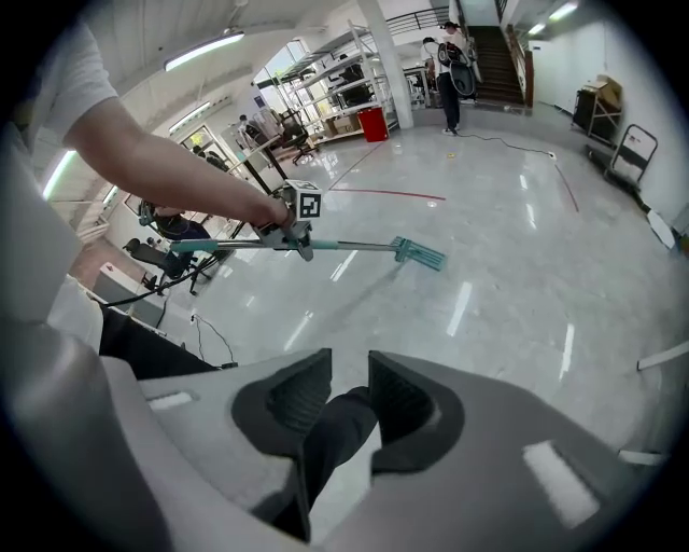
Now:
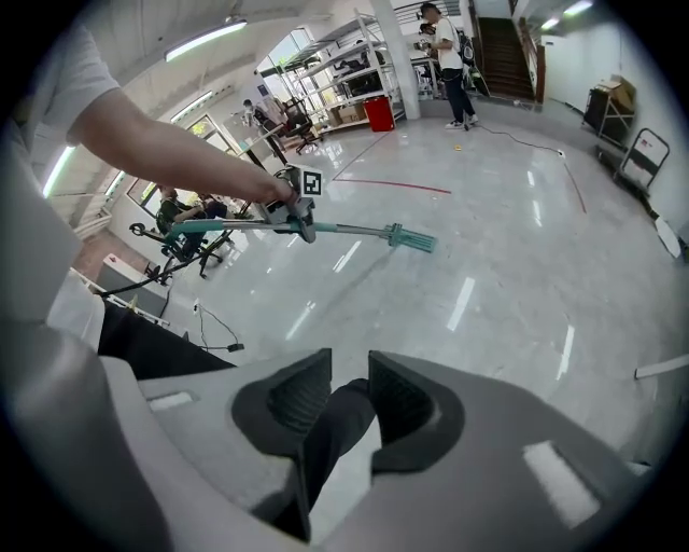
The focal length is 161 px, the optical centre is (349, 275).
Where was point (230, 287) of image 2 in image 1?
[228, 297]
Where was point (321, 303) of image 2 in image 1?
[319, 312]
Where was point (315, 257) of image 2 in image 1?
[313, 267]
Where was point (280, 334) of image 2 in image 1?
[278, 344]
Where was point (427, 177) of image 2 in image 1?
[421, 185]
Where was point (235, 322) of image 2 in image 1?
[232, 334]
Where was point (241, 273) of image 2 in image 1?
[238, 284]
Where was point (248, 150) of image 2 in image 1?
[245, 161]
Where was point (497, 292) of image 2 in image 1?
[495, 295]
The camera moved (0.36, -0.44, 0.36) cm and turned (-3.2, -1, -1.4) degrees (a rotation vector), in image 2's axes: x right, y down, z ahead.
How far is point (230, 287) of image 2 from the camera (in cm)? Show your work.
Match in image 1: (228, 297)
Lens distortion: too large to triangulate
Estimated depth ≈ 128.3 cm
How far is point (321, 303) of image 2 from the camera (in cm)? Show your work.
Match in image 1: (319, 312)
Lens distortion: small
Corrected for the turn = (319, 312) rotated by (3.2, 1, 1.4) degrees = (321, 302)
Shift in y = 302 − 303 = -1 px, too small to triangulate
Estimated depth ≈ 88.7 cm
